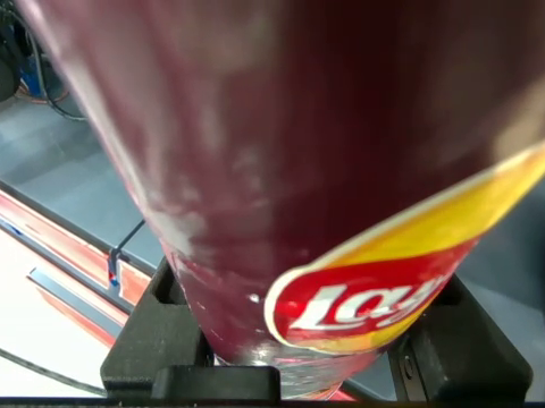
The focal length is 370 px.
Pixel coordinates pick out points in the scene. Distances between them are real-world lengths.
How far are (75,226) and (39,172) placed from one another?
10.9 cm

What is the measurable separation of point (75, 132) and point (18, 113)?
112 millimetres

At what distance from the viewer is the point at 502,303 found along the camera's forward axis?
0.288 meters

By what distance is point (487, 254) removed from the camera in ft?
1.026

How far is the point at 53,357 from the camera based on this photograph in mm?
1358

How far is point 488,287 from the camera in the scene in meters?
0.296

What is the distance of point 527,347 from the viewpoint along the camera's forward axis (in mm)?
267

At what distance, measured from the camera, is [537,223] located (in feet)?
1.066

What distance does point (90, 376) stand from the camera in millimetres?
1308

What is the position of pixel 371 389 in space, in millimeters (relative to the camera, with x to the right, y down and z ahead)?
(69, 130, 261)

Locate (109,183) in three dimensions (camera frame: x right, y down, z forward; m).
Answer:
(-0.178, -0.023, 0.409)

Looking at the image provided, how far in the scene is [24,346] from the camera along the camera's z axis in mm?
1386

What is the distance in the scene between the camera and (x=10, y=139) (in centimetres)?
47.6

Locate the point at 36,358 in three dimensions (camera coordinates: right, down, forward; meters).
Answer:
(-0.864, 0.569, 1.361)
